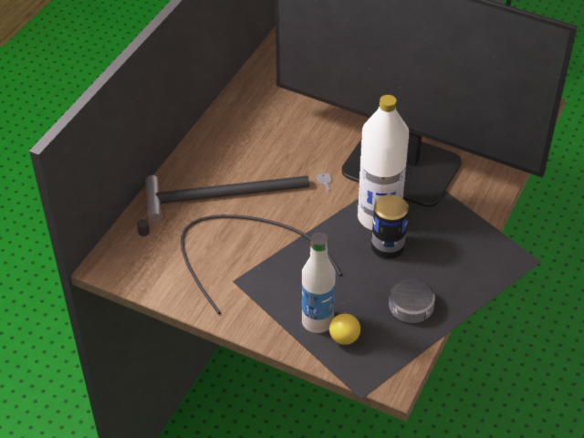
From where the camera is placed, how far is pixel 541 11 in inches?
163.87

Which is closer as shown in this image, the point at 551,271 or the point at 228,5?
the point at 228,5

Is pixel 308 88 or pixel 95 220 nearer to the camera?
pixel 95 220

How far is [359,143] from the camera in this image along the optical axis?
8.056ft

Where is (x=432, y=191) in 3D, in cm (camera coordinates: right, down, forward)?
(29.0, -5.8, 235.8)

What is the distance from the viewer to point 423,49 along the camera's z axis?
2.17 meters

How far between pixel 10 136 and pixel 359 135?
163.3cm

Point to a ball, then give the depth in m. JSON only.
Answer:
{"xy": [345, 328], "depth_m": 2.067}

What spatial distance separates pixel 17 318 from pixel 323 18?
4.766 ft

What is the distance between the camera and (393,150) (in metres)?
2.13

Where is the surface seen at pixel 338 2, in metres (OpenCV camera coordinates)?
(0.089, -0.416, 2.191)

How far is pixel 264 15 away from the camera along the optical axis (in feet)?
8.76

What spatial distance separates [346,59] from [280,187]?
296 mm

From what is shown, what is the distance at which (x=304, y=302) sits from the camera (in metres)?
2.08

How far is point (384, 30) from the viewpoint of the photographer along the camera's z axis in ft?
7.16

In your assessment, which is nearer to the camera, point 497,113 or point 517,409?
point 497,113

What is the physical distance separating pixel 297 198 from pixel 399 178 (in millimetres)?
255

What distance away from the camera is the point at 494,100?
2169 millimetres
